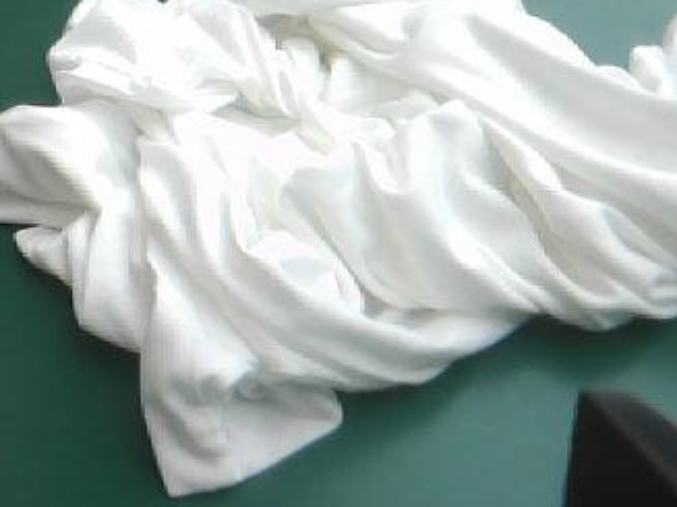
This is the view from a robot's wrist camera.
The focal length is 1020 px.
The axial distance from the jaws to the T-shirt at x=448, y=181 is 22.4 cm.
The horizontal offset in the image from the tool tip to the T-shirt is 6.0 cm right.
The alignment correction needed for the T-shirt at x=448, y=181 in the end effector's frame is 6.0 cm right and 4.7 cm down.
